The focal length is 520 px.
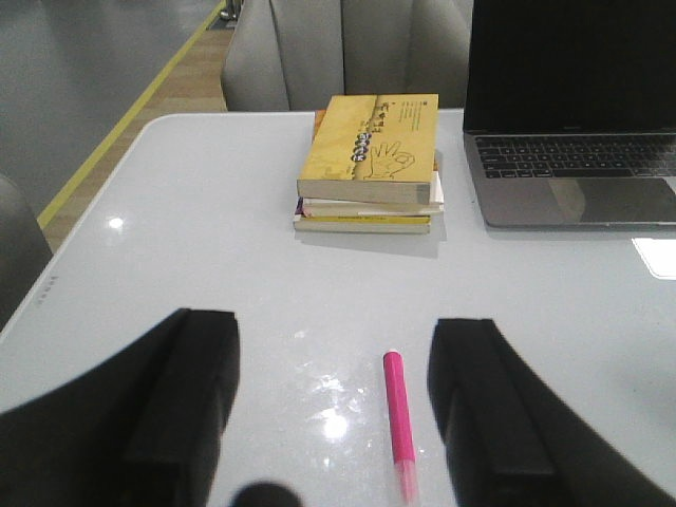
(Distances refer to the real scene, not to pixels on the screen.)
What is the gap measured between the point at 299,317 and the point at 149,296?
156 mm

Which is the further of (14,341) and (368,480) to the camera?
(14,341)

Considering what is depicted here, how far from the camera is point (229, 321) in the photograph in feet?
0.351

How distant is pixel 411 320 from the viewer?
48.4 cm

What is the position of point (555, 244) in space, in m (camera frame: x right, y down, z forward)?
(0.231, 0.015, 0.555)

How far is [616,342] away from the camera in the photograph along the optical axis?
454 millimetres

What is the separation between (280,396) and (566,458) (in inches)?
14.91

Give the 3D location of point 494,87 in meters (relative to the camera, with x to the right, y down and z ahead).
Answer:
(0.209, -0.192, 0.699)

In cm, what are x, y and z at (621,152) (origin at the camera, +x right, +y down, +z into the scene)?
(36.4, -10.0, 67.3)

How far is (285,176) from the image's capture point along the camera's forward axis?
0.682m

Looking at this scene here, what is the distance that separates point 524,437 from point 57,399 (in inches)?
2.67

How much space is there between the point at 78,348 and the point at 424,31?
81.1cm

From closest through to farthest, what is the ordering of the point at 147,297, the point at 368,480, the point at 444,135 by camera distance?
1. the point at 368,480
2. the point at 147,297
3. the point at 444,135

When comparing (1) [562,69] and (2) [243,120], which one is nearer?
(1) [562,69]

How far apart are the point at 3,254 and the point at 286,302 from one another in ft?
1.371

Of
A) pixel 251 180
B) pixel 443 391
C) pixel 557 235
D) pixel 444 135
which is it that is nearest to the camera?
pixel 443 391

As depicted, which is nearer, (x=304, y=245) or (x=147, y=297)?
(x=147, y=297)

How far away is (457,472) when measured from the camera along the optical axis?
0.088 m

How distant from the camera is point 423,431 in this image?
1.306 ft

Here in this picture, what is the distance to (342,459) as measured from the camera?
0.384 meters

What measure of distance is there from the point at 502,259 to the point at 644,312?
0.134 meters

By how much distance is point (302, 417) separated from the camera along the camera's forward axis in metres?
0.411

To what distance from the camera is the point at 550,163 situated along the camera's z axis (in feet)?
2.171
